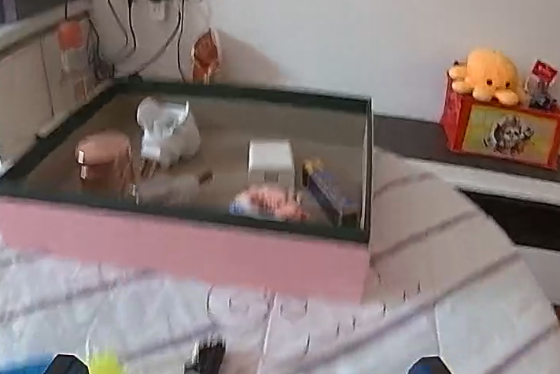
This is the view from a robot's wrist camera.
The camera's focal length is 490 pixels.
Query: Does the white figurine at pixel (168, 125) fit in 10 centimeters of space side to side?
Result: yes
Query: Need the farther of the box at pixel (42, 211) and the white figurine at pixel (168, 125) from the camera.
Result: white figurine
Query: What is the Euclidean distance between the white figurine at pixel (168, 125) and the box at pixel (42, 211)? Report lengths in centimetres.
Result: 16.8
